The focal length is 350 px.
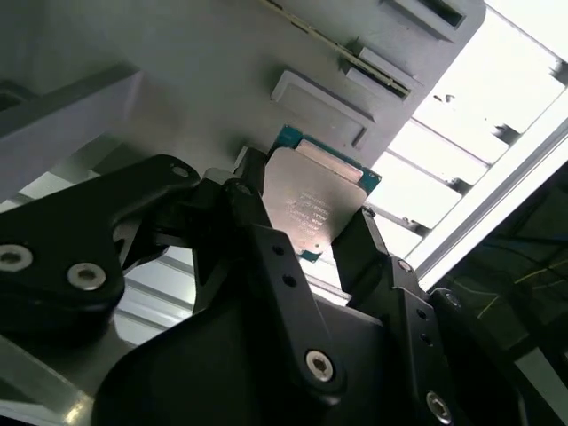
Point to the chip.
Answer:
(311, 200)

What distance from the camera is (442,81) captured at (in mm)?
194

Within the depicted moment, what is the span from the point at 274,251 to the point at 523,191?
212mm

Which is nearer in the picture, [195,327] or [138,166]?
[195,327]

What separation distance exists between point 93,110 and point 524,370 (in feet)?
6.28

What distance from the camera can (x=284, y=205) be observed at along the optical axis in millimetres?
143

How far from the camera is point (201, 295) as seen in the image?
9.7cm

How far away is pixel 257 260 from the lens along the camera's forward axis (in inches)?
3.13

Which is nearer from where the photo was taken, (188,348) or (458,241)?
(188,348)

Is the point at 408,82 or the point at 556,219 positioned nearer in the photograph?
the point at 408,82

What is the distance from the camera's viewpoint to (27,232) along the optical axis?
63 mm

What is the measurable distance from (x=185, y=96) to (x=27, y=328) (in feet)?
0.55

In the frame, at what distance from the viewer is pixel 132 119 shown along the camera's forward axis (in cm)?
20.7

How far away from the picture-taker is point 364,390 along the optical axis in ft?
0.23

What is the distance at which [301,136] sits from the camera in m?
0.13

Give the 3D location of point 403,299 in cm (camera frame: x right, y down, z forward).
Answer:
(3.3, 2.4, 9.5)

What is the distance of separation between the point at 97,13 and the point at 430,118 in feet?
0.62

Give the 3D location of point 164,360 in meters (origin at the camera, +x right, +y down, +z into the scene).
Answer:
(-0.020, 0.025, 0.059)
